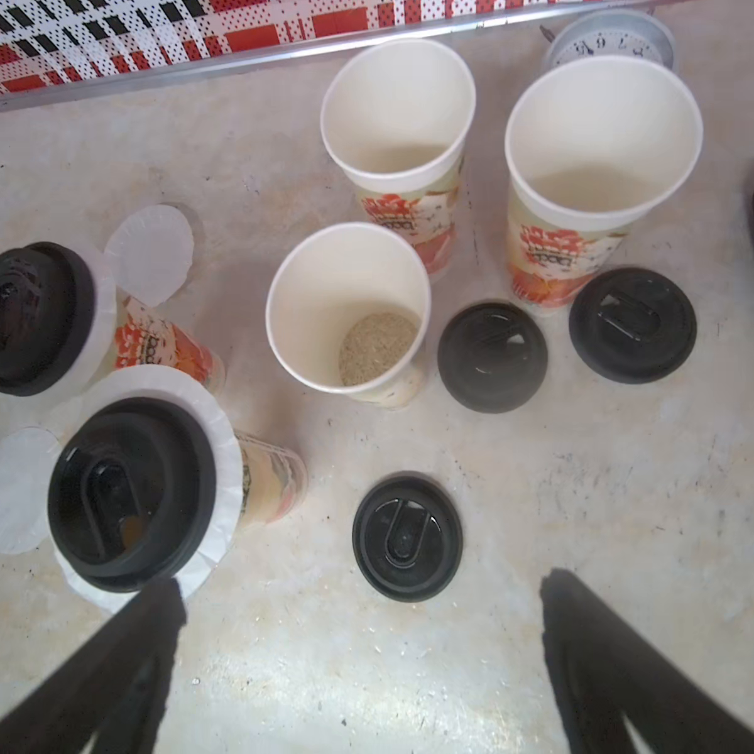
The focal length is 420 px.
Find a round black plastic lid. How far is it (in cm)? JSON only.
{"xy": [404, 524], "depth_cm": 33.7}
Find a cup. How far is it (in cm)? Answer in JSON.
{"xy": [399, 100], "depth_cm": 26.8}
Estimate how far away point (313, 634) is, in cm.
35.0
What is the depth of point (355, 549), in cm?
34.7
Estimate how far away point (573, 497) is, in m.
0.33
